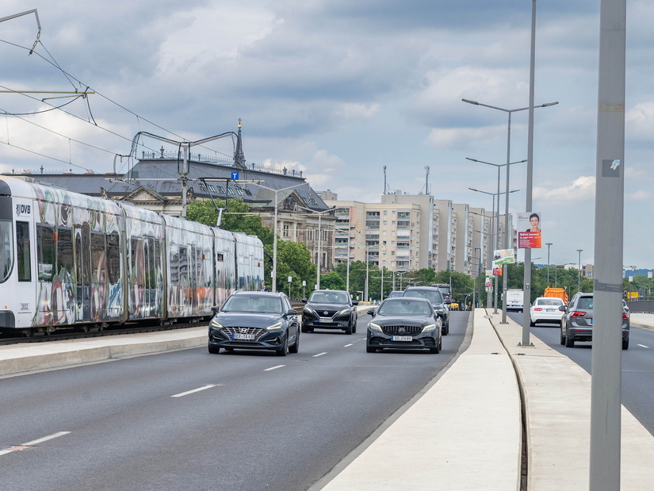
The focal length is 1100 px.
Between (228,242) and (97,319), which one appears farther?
(228,242)

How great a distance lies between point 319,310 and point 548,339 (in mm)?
8567

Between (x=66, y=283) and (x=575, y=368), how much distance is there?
1294 cm

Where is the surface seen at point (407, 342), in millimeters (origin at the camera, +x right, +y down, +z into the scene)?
(2042, 2443, 27864)

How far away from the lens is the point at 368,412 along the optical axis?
14.0 metres

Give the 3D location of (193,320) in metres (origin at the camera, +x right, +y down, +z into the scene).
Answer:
(-5.78, 3.23, 47.96)

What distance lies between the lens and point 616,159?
6205mm

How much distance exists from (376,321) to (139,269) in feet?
29.1

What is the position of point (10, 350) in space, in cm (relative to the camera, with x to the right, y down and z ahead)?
(-620, 207, 2168)

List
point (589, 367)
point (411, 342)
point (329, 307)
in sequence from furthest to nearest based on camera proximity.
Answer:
point (329, 307) → point (411, 342) → point (589, 367)

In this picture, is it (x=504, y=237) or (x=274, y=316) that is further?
(x=504, y=237)

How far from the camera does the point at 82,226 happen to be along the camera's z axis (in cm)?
2886

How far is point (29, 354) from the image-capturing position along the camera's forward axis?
20297mm

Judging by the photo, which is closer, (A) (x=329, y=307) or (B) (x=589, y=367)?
(B) (x=589, y=367)

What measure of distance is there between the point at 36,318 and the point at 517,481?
1915 centimetres

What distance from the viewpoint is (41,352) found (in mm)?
21204

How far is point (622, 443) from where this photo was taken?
10864mm

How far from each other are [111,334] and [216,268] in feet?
41.3

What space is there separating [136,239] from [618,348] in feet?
92.8

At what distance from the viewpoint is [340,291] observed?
43313 mm

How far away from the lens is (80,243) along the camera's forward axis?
93.9ft

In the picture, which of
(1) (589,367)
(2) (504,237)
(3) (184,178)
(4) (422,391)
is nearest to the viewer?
(4) (422,391)

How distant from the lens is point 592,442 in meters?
6.13
